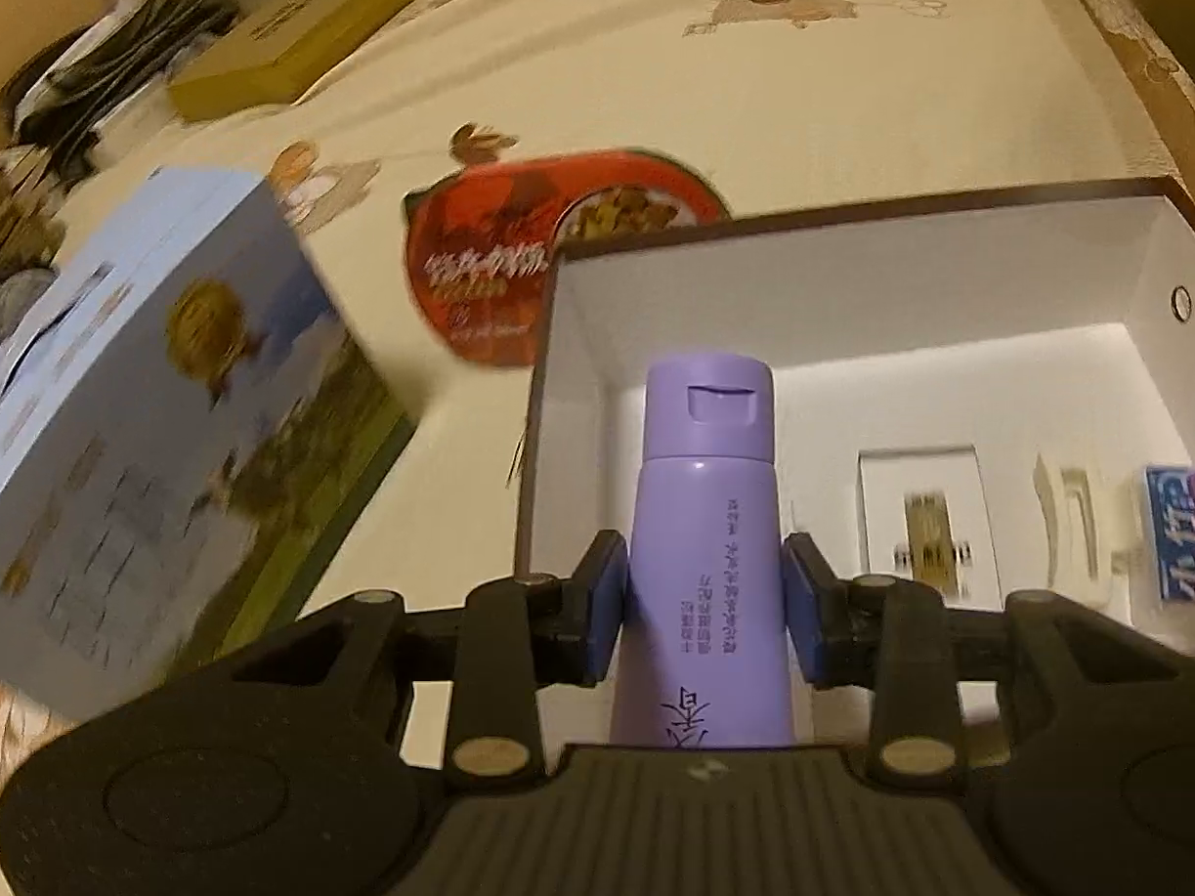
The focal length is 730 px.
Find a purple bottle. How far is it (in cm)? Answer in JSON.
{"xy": [704, 647], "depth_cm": 12.6}
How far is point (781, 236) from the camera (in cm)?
36.0
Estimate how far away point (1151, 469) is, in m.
0.325
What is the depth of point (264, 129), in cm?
80.3
